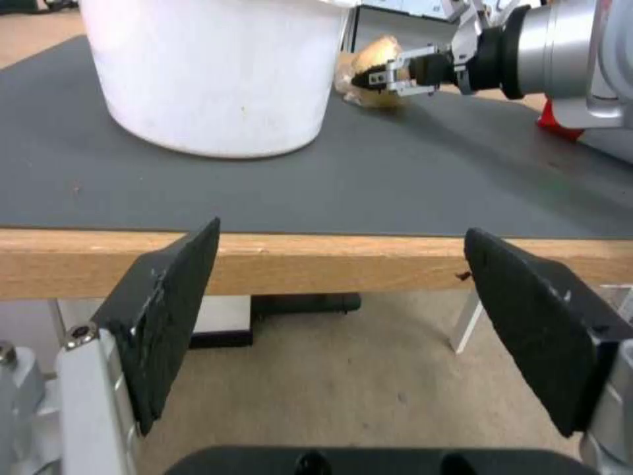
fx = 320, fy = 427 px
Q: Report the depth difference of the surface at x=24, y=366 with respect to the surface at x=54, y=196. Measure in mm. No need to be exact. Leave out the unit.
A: -127
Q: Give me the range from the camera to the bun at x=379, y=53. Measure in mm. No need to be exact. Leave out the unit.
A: 403
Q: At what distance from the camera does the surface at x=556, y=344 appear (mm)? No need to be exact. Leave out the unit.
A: 85
